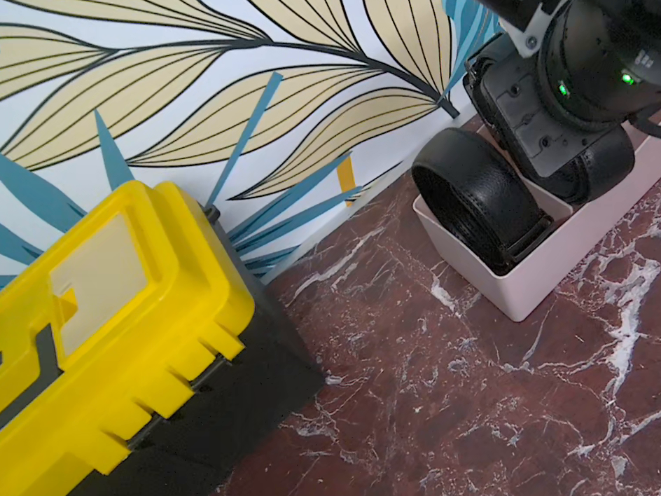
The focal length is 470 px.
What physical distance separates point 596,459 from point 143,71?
46.0 centimetres

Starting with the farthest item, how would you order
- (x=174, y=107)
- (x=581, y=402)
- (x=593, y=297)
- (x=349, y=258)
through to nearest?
(x=349, y=258) → (x=174, y=107) → (x=593, y=297) → (x=581, y=402)

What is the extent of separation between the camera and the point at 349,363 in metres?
0.44

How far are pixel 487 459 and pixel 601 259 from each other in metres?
0.18

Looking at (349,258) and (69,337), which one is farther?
(349,258)

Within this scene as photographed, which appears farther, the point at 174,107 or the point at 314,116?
the point at 314,116

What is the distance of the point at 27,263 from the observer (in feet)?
1.65

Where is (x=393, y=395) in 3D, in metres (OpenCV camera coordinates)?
(0.056, 0.121, 0.399)

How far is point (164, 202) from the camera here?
0.42 meters

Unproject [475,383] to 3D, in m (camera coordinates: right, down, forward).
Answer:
(0.120, 0.105, 0.364)

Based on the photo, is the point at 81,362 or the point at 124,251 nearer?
the point at 81,362

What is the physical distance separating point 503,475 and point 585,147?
221 millimetres

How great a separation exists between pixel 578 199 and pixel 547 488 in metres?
0.19

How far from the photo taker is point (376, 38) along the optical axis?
0.50 meters

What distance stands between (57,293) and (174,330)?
0.12 meters

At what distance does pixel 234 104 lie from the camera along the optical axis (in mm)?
490

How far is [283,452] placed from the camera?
428 millimetres

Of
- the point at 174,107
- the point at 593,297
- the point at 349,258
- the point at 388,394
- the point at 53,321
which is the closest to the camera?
the point at 593,297

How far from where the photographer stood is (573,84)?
213 mm

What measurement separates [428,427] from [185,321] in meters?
0.20

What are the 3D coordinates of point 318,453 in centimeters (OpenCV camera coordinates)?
(-0.9, 17.0, 40.8)

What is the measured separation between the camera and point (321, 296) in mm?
506

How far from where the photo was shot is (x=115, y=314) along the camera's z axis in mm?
340
